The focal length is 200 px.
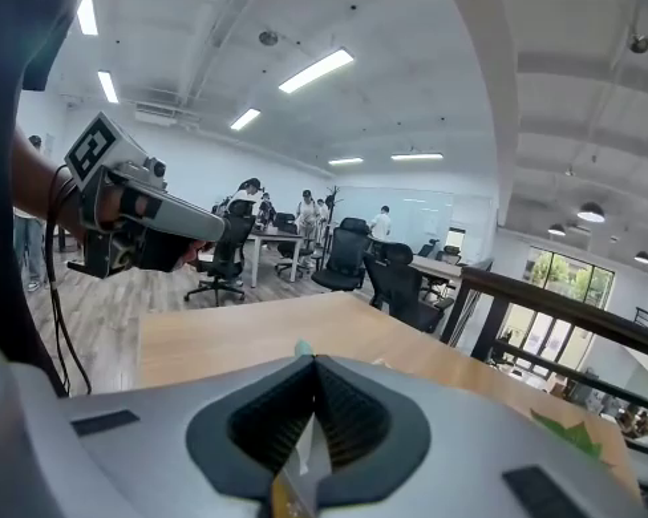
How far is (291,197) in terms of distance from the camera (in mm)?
5507

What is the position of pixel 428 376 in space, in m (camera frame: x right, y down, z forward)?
(0.272, 0.304, 0.450)

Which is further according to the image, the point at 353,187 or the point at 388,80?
the point at 353,187

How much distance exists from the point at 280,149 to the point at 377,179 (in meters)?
2.875

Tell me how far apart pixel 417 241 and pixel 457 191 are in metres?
1.628

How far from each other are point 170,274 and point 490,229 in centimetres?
651.8

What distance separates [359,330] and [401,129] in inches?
206.39

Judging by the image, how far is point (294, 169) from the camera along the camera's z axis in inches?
213.34

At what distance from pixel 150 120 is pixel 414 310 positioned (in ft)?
18.989

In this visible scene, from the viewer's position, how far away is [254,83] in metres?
2.966

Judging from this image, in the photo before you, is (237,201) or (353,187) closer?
(237,201)

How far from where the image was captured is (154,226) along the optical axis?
0.453ft

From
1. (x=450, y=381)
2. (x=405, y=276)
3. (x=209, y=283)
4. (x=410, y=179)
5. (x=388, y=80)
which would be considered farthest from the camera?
(x=410, y=179)

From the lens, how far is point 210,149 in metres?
4.023

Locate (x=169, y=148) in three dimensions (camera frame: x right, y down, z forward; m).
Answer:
(-3.479, -2.523, 3.458)

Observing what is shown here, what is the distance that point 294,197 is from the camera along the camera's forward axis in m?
5.566

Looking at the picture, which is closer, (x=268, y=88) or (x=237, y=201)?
(x=237, y=201)

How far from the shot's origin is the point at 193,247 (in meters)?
0.198

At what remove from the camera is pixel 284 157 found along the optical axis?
5.167m

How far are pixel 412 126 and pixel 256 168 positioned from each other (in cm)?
398.7

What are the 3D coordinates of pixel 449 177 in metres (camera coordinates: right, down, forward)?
(3.247, -2.079, 4.521)

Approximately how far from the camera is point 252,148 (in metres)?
4.590

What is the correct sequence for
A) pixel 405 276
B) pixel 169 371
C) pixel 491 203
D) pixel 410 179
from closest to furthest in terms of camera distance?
pixel 169 371
pixel 405 276
pixel 491 203
pixel 410 179
